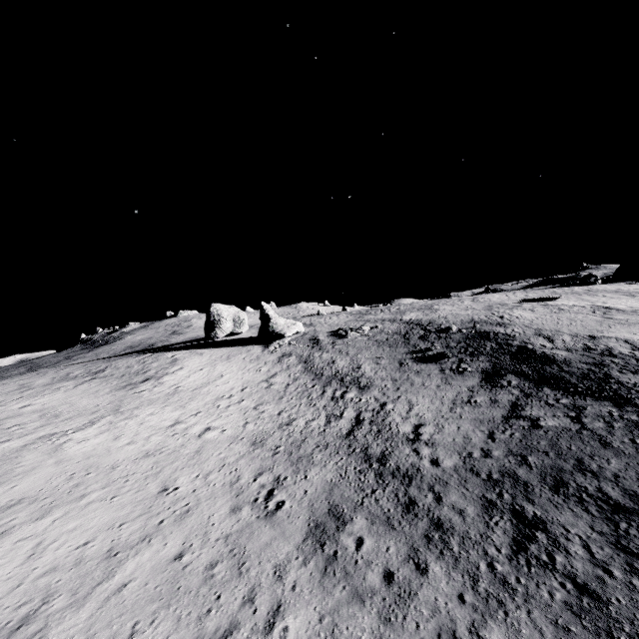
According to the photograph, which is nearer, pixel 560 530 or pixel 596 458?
pixel 560 530

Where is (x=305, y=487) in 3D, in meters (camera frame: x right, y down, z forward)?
(-0.71, 8.27, 15.70)

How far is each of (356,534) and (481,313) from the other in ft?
132

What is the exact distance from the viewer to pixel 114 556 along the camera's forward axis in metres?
11.7

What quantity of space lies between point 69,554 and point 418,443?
16620 mm

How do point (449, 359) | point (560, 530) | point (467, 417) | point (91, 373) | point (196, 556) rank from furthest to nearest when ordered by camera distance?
point (91, 373), point (449, 359), point (467, 417), point (196, 556), point (560, 530)

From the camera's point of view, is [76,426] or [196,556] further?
[76,426]

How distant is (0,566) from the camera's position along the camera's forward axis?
1139cm

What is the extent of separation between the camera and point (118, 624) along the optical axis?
8.95 meters

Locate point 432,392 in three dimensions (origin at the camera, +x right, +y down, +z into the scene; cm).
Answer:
(911, 590, 2567)

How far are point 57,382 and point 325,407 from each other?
31324 millimetres

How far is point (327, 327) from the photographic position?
51.7 metres

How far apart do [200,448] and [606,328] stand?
37692 mm

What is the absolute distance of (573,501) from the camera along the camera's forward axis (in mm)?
11508

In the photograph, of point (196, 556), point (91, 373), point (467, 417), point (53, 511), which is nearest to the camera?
point (196, 556)

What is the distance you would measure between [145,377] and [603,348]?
1751 inches

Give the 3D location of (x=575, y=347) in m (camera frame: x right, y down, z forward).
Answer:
(22.28, 2.48, 27.80)

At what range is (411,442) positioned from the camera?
62.1 ft

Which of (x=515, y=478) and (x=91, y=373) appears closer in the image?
(x=515, y=478)

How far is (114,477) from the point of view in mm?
17656

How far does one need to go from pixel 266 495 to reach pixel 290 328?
33.4 m

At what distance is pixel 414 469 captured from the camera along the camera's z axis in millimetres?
15922

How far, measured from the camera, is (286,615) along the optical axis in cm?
875
